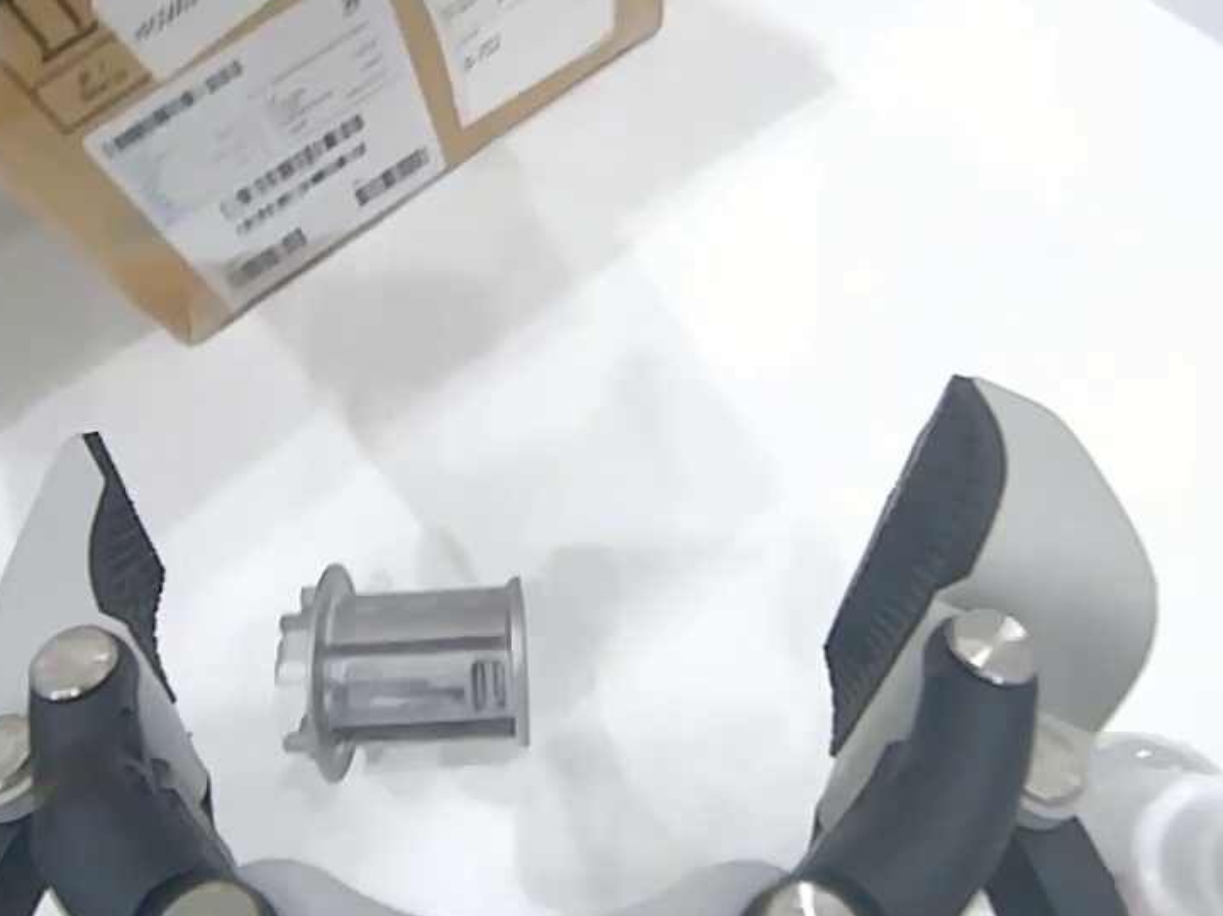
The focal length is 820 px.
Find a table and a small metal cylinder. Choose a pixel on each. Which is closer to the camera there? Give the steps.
Table: pixel (1013, 168), depth ≈ 29.2 cm
Small metal cylinder: pixel (407, 671), depth ≈ 19.7 cm
Comparison: 19.7 < 29.2
Closer to the camera: small metal cylinder
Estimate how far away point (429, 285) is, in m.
0.303
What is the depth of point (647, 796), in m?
0.226
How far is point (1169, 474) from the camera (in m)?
0.239
